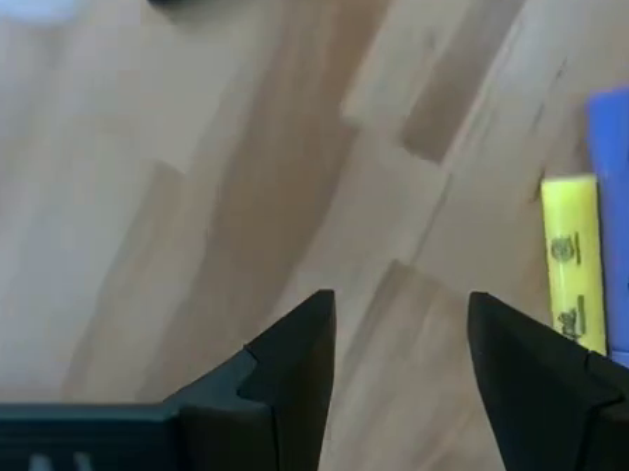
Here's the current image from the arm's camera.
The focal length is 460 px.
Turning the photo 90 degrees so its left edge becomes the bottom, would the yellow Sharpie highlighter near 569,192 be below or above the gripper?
Above.
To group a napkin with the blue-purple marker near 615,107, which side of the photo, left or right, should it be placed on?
Right.
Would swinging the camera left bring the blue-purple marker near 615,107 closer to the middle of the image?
No.
